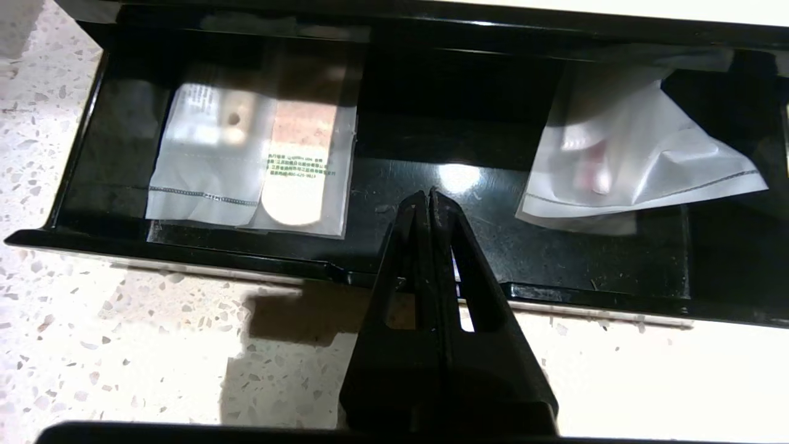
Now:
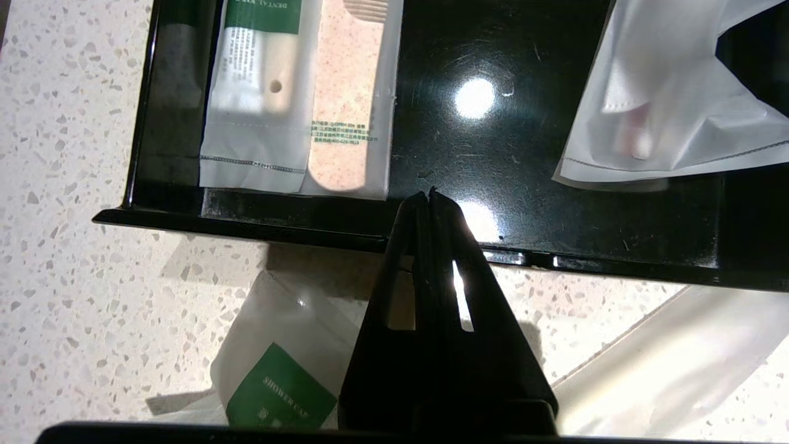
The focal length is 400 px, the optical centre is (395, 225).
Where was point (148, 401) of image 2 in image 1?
out of view
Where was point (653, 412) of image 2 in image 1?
out of view
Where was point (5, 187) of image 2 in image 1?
out of view
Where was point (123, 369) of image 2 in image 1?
out of view
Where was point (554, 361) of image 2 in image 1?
out of view
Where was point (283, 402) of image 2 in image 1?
out of view
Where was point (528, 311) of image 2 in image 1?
out of view
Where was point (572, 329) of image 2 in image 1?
out of view
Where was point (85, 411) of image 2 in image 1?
out of view
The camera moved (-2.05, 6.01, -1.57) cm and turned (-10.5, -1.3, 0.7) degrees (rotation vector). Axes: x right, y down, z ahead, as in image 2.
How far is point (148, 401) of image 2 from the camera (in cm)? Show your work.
Match in image 1: out of view, so can't triangulate
Depth by eye ≈ 15.5 cm
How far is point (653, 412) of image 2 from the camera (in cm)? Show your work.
Match in image 1: out of view, so can't triangulate
Depth by eye ≈ 13.6 cm
